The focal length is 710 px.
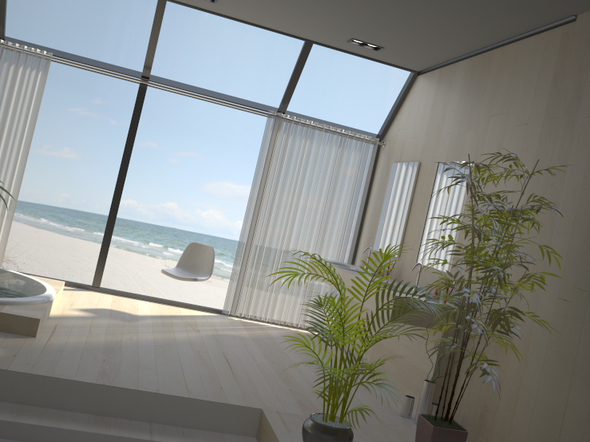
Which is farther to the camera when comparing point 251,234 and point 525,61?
point 251,234

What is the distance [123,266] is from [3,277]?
11.1 metres

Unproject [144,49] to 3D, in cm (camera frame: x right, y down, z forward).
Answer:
(-357, -406, 1672)

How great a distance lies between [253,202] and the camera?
7021 millimetres

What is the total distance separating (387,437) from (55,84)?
14025 millimetres

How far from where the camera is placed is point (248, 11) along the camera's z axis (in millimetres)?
5998

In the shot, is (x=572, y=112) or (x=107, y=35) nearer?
(x=572, y=112)

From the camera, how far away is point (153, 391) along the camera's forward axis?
410 centimetres

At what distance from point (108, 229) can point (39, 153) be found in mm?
10228

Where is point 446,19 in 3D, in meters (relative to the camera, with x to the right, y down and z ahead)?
(1.08, -1.44, 4.96)

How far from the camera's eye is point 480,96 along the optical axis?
536 cm

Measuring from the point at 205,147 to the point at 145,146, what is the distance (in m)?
1.41

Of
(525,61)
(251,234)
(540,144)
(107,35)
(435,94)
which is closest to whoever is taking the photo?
(540,144)

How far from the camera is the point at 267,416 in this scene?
4.09 meters

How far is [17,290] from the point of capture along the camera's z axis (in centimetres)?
595

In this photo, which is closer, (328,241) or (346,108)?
(328,241)

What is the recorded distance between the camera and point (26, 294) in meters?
5.88

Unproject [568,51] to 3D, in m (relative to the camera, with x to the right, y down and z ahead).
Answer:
(1.70, -1.05, 4.30)

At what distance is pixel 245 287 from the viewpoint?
7081mm

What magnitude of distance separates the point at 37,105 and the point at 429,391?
172 inches

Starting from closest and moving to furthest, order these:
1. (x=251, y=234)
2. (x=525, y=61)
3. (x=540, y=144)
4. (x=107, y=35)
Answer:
(x=540, y=144) → (x=525, y=61) → (x=251, y=234) → (x=107, y=35)

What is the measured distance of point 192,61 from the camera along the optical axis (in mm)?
17017

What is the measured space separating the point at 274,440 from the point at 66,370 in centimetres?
127
